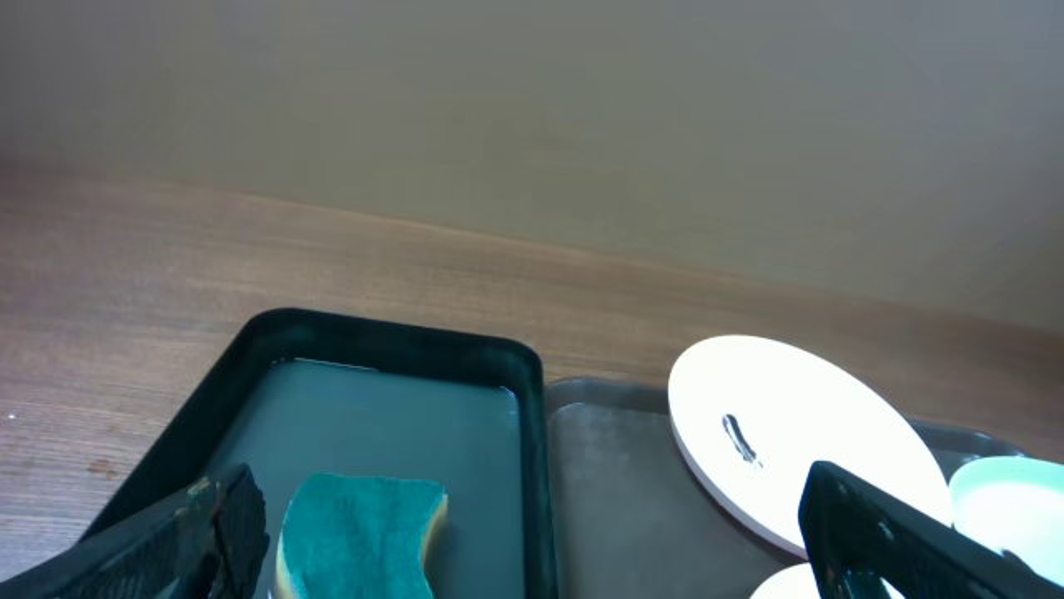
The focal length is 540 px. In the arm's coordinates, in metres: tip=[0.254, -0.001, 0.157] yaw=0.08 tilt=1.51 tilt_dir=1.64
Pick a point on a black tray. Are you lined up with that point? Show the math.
Black tray: at (652, 543)
Spot straight below the gripper: below the image
Offset right in the image ≈ 0.102 m
Offset up in the image ≈ 0.126 m
Image right, in the arm's axes = (cos(yaw), sin(yaw)) = (cos(0.08), sin(0.08)) = (0.997, 0.080)
Image up, in the arm's axes = (-sin(yaw), cos(yaw)) = (-0.080, 0.997)
Move = offset right × image right + offset up × image up = 0.102 × (0.997, 0.080) + 0.126 × (-0.080, 0.997) = (0.092, 0.134) m
Goal = tip + move = (0.254, -0.001) + (0.092, 0.134) = (0.346, 0.133) m
Distance to move = √(0.092² + 0.134²) = 0.163 m
Lined up (within 0.02 m)? 0.163 ≥ 0.02, so no
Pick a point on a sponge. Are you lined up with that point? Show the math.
Sponge: at (363, 521)
Spot straight below the gripper: below the image
Offset right in the image ≈ -0.048 m
Offset up in the image ≈ 0.093 m
Image right, in the arm's axes = (cos(yaw), sin(yaw)) = (cos(0.08), sin(0.08)) = (0.997, 0.080)
Image up, in the arm's axes = (-sin(yaw), cos(yaw)) = (-0.080, 0.997)
Move = offset right × image right + offset up × image up = -0.048 × (0.997, 0.080) + 0.093 × (-0.080, 0.997) = (-0.055, 0.089) m
Goal = tip + move = (0.254, -0.001) + (-0.055, 0.089) = (0.199, 0.088) m
Distance to move = √((-0.055)² + 0.089²) = 0.105 m
Lined up (within 0.02 m)? 0.105 ≥ 0.02, so no
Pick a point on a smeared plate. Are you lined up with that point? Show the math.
Smeared plate: at (773, 413)
Spot straight below the gripper: below the image
Offset right in the image ≈ 0.212 m
Offset up in the image ≈ 0.240 m
Image right, in the arm's axes = (cos(yaw), sin(yaw)) = (cos(0.08), sin(0.08)) = (0.997, 0.080)
Image up, in the arm's axes = (-sin(yaw), cos(yaw)) = (-0.080, 0.997)
Move = offset right × image right + offset up × image up = 0.212 × (0.997, 0.080) + 0.240 × (-0.080, 0.997) = (0.192, 0.256) m
Goal = tip + move = (0.254, -0.001) + (0.192, 0.256) = (0.446, 0.255) m
Distance to move = √(0.192² + 0.256²) = 0.320 m
Lined up (within 0.02 m)? 0.320 ≥ 0.02, so no
